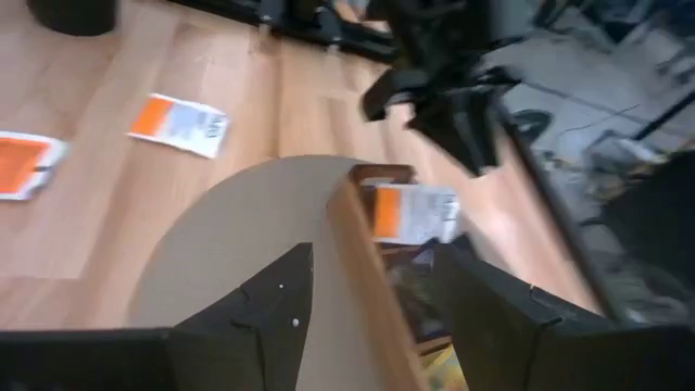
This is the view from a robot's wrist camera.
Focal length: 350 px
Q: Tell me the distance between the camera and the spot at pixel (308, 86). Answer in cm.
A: 47.8
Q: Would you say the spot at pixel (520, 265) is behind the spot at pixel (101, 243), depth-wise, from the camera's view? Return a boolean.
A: True
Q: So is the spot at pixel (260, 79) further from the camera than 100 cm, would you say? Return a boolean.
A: False
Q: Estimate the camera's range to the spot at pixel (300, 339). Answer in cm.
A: 8.6
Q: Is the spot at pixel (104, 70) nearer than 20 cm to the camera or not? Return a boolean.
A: False
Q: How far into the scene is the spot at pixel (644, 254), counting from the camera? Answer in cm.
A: 188.0
